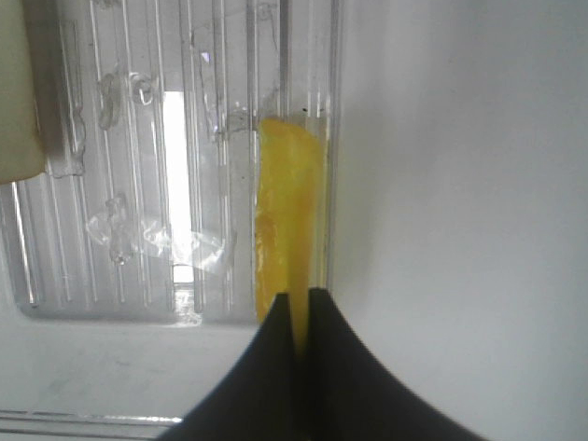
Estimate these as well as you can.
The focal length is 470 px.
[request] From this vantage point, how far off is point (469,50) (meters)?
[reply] 0.165 meters.
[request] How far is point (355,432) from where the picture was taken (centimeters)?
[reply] 6.3 centimeters.
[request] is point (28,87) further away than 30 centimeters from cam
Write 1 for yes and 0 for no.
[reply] 0
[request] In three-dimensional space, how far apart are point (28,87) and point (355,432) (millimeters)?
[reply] 157 millimeters.
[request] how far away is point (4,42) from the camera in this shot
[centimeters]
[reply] 14.7 centimeters.
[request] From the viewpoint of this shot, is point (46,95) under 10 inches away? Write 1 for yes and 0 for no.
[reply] 1
